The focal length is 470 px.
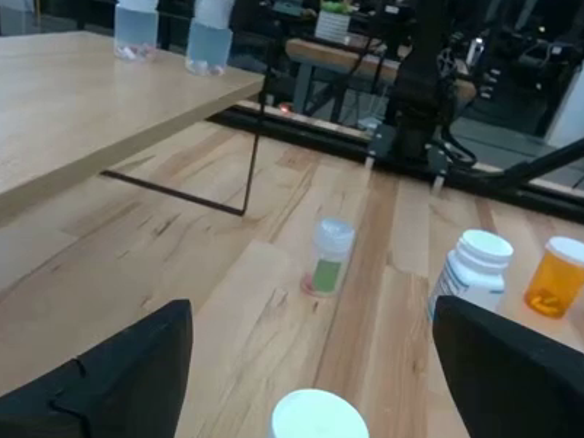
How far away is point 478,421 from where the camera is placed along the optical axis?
87mm

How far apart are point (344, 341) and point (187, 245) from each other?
0.172 metres

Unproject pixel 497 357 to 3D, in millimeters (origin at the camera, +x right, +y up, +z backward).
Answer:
(35, -24, -81)

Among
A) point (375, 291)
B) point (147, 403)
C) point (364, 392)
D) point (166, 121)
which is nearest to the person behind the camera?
point (147, 403)

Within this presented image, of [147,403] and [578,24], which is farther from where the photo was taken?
[578,24]

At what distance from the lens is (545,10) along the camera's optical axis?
3.533 metres

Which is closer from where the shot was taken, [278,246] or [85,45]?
[85,45]

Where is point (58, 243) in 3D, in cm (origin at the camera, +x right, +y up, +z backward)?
(-20.1, -2.1, -39.6)

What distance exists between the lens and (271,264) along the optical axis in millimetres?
438

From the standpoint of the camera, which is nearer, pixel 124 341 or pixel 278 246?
pixel 124 341

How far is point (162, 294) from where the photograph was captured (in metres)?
0.363

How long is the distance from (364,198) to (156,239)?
29.8 cm

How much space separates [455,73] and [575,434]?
2.182 feet

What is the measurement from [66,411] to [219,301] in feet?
1.045

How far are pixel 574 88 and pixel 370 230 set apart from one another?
387.7 cm

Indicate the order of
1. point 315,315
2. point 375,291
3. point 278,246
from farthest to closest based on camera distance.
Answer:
point 278,246, point 375,291, point 315,315

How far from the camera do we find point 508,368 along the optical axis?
0.078 m

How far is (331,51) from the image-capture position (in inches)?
75.34

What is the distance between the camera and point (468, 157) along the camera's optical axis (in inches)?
30.24

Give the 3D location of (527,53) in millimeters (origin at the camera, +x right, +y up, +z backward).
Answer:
(1722, 1212, -3566)

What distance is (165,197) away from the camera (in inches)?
20.20

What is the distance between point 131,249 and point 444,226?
1.261ft

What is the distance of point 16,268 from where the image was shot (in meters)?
0.354
